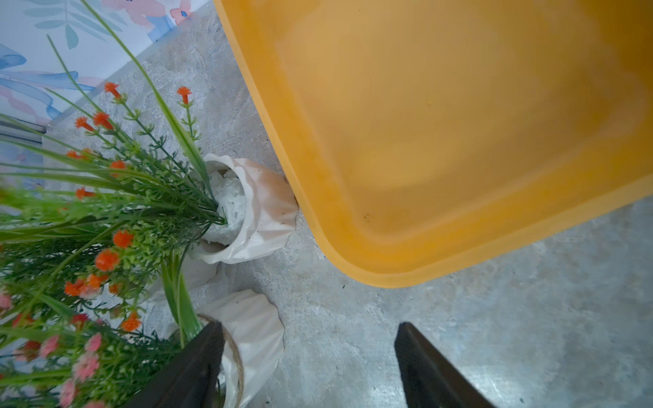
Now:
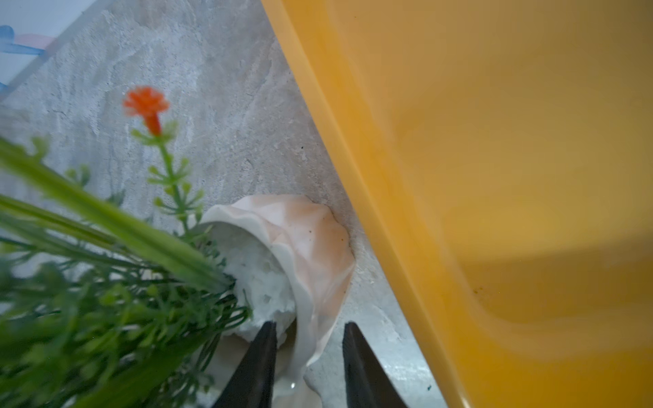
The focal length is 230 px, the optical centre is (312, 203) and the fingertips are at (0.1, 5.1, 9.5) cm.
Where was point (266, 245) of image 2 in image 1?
[232, 169]
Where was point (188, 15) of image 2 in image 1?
[200, 63]
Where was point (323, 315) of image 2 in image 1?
[262, 210]
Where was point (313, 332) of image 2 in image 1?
[253, 214]
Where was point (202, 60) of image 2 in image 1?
[207, 90]
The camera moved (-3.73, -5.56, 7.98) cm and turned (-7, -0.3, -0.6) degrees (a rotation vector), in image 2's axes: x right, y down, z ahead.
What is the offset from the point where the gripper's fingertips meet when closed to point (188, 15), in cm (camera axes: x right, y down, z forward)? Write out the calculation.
Match in image 1: (200, 63)
Lens distortion: small
With the camera's turn undone = (200, 63) rotated by (7, 0.3, 0.6) degrees = (193, 20)
Parallax in x = 193 - 188 = 5 px, too small to triangulate
Depth: about 16.8 cm
Right of the camera: about -9.1 cm
Down from the camera: about -12.9 cm
Offset = (right, down, depth) - fingertips = (-9.1, -12.9, 16.8) - (0.1, 5.1, 9.5) = (-9.2, -18.0, 7.3) cm
Would the fingertips close on that exact spot? no
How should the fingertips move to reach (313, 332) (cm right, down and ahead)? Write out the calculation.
Match in image 1: (253, 214)
Lens distortion: small
With the camera's turn undone = (253, 214) rotated by (7, 0.3, 0.6) degrees = (254, 185)
Parallax in y = 185 - 332 = -147 px
Pixels from centre = 185 - 203 = -18 px
Depth = (focal length * move down - pixels from centre * move ahead) / parallax = (230 * (-5.56) - (-18) * 7.98) / (-147) = (-1278.8 - (-143.64)) / (-147) = -1135.16 / (-147) = 7.7 cm
Right of the camera: about 0.0 cm
Down from the camera: about 4.0 cm
Offset = (right, down, depth) - fingertips = (0.0, 4.0, 7.7) - (0.1, 5.1, 9.5) = (-0.1, -1.1, -1.8) cm
Would the fingertips close on that exact spot? maybe
